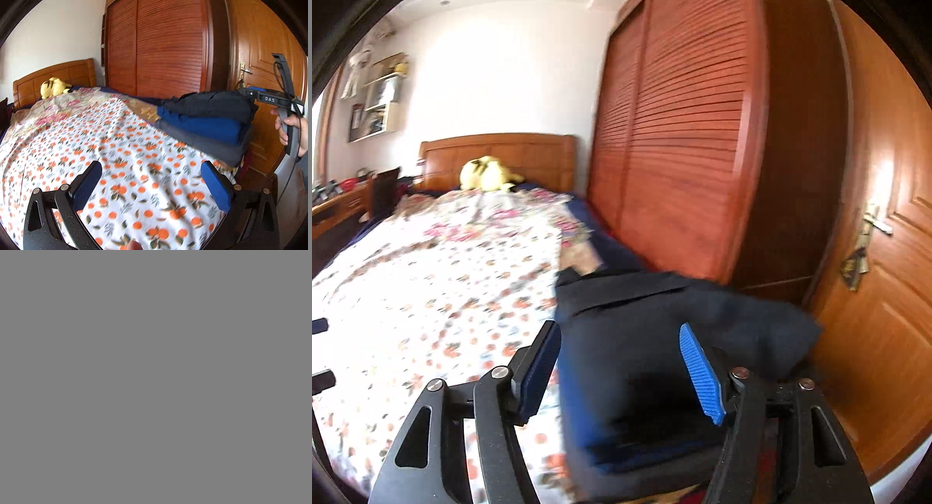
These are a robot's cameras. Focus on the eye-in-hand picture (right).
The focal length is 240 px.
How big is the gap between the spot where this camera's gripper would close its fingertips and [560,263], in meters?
0.62

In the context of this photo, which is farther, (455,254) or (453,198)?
(453,198)

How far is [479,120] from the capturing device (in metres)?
1.59

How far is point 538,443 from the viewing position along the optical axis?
0.28 meters

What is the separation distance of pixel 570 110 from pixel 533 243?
1511 mm

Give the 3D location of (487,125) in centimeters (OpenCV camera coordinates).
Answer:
(-112.9, -109.4, 162.7)

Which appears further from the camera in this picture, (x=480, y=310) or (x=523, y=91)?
(x=523, y=91)

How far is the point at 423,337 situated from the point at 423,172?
1874 millimetres

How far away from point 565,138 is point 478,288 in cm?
167.7

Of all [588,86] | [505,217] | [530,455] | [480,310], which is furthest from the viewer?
[588,86]

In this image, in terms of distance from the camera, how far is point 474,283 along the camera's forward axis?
621mm

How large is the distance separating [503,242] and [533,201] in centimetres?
72.1

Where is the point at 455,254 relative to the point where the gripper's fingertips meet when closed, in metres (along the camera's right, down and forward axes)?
(-0.622, -0.043, 0.640)

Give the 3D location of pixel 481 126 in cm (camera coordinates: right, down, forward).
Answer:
(-118.5, -107.5, 161.8)

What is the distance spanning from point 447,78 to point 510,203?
1433 mm

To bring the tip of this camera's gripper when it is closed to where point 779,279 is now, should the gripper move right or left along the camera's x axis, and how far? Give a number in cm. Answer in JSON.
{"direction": "right", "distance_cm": 40.6}

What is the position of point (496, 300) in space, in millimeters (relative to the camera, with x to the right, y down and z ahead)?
(-322, 113, 564)

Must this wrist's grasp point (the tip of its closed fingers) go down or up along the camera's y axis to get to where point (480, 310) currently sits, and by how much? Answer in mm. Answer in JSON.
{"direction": "down", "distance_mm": 95}

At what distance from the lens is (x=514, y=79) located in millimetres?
1535

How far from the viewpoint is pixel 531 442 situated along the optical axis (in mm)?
276

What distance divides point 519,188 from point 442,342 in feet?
5.07

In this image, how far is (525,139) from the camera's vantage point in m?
1.78

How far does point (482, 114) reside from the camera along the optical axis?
1.58 metres

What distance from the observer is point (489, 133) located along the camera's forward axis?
5.438ft

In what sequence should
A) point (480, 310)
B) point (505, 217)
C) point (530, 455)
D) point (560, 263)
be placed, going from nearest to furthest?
1. point (530, 455)
2. point (480, 310)
3. point (560, 263)
4. point (505, 217)

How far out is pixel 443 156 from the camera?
1.53 metres

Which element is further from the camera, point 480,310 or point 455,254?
point 455,254
